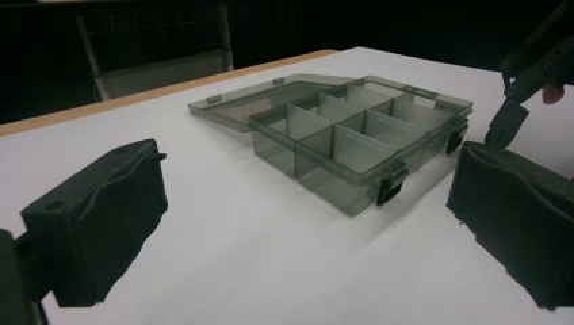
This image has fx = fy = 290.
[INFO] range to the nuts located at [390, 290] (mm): Not visible
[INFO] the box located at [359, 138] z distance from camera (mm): 244
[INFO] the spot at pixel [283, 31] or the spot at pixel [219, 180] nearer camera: spot at pixel [219, 180]
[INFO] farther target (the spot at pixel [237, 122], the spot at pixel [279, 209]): spot at pixel [237, 122]
